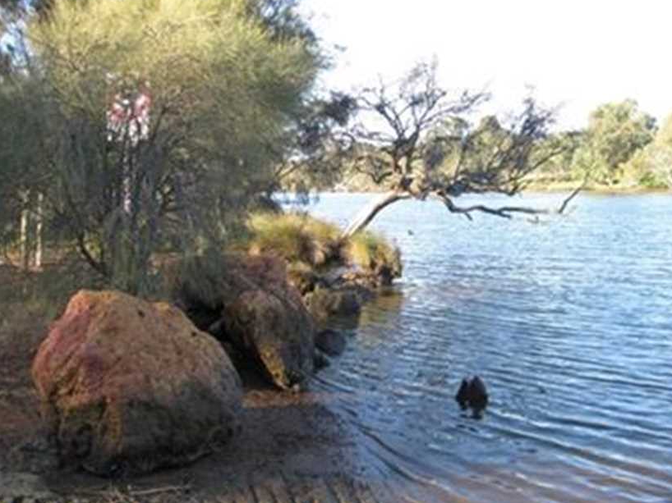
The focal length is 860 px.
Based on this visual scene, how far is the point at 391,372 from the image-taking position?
12421mm

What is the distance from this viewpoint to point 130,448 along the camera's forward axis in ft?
23.5

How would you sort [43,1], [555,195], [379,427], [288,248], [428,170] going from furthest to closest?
[555,195] > [428,170] > [288,248] > [43,1] > [379,427]

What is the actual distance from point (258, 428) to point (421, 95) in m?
17.2

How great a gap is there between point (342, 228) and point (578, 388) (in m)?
13.5

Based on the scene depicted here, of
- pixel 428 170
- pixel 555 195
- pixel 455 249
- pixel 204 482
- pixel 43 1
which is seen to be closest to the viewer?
pixel 204 482

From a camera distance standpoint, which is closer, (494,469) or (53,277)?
(494,469)

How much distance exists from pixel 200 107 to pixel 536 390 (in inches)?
227

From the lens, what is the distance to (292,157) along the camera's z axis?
792 inches

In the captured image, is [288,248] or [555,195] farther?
[555,195]

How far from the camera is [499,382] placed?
12.0m

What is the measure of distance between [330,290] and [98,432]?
1289 centimetres

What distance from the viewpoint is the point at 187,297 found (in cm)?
1217

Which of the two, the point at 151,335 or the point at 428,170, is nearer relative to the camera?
the point at 151,335

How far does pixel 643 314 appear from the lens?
17878mm

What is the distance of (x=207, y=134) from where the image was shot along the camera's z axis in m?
10.7

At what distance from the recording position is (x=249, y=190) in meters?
12.0

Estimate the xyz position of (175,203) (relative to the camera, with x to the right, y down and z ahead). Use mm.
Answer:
(-2051, -609, 10994)

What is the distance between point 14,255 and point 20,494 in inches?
193

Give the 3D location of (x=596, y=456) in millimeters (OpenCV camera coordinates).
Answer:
(2632, 2079, 8686)

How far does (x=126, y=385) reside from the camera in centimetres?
730

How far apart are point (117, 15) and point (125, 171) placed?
192 centimetres

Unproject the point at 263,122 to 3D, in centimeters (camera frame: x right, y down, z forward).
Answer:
(-99, -175, 1167)
